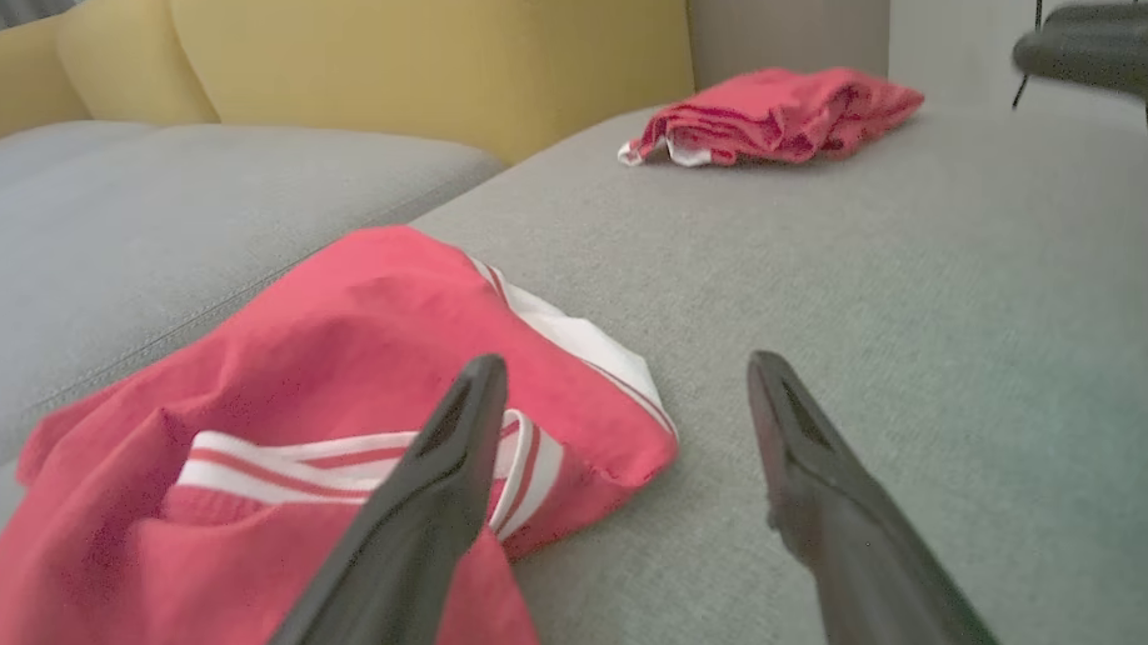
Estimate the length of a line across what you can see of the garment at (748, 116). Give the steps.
True size ≈ 19.0 cm
Edge pixels: (651, 119), (913, 112)
Apparent size = √((913 − 651)² + (119 − 112)²) = 262 px
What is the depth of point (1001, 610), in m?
0.163
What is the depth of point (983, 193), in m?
0.338
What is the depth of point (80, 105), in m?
2.053
